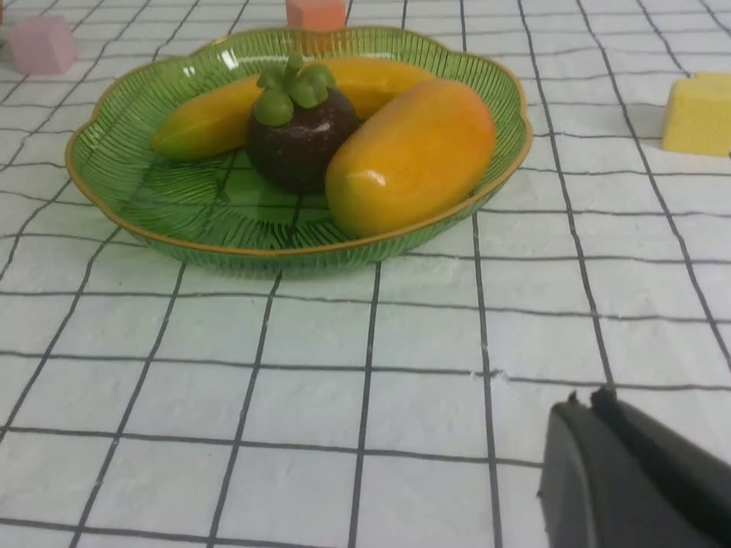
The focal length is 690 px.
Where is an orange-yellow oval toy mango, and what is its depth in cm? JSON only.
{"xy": [409, 164], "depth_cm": 31.3}
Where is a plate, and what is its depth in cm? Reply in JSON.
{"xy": [199, 208], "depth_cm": 38.7}
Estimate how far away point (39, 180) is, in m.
0.422
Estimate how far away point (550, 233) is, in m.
0.351
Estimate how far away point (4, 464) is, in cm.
26.8
